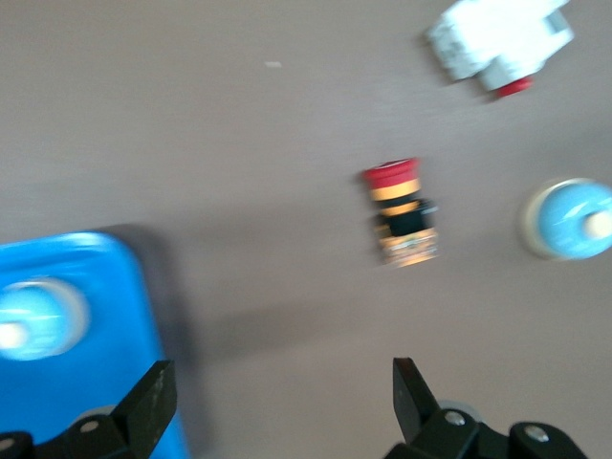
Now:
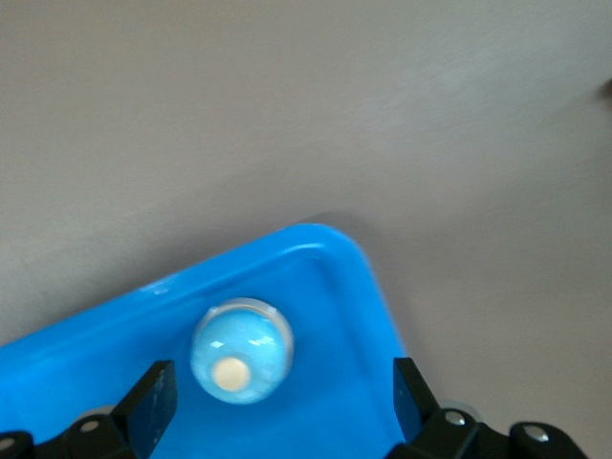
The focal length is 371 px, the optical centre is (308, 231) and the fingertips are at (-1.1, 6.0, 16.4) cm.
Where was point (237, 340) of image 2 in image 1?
[19, 311]
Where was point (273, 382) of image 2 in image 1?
[48, 347]
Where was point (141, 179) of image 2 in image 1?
out of view
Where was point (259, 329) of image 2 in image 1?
[44, 305]
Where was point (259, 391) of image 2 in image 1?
[32, 352]
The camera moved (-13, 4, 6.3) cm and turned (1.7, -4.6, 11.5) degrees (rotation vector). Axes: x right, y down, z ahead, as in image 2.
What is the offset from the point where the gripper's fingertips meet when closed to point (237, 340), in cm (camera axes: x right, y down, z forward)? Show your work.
Same point in image 1: (19, 311)
Lens distortion: small
With the camera's turn undone = (19, 311) rotated by (-1.7, 4.6, -11.5) degrees = (83, 369)
Disparity in x = 83 - 237 = -154 px
Pixels from centre = 83 - 308 = -225 px
Depth = (focal length * move right - pixels from centre * move ahead) / disparity = (371 * (-13) - (-225) * 6.3) / (-154) = (-4823 - (-1417.5)) / (-154) = -3405.5 / (-154) = 22.1 cm
Right of the camera = (x - centre x) * depth / focal length = (237 - 308) * 22.1 / 371 = -4.2 cm
Down from the camera = (y - centre y) * depth / focal length = (340 - 231) * 22.1 / 371 = 6.5 cm
Offset = (right, down, depth) - fingertips = (-4.2, 6.5, 22.1) - (-1.1, 6.0, 16.4) = (-3.1, 0.5, 5.7) cm
Would closing now pinch that exact spot? no
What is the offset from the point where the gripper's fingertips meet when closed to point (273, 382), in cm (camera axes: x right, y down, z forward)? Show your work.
Same point in image 1: (48, 347)
Lens distortion: small
With the camera's turn undone = (48, 347) rotated by (-1.7, 4.6, -11.5) degrees = (115, 398)
Disparity in x = 115 - 273 = -158 px
Pixels from centre = 115 - 308 = -193 px
Depth = (focal length * move right - pixels from centre * move ahead) / disparity = (371 * (-13) - (-193) * 6.3) / (-158) = (-4823 - (-1215.9)) / (-158) = -3607.1 / (-158) = 22.8 cm
Right of the camera = (x - centre x) * depth / focal length = (273 - 308) * 22.8 / 371 = -2.2 cm
Down from the camera = (y - centre y) * depth / focal length = (382 - 231) * 22.8 / 371 = 9.3 cm
Offset = (right, down, depth) - fingertips = (-2.2, 9.3, 22.8) - (-1.1, 6.0, 16.4) = (-1.1, 3.3, 6.4) cm
Would closing now pinch that exact spot? no
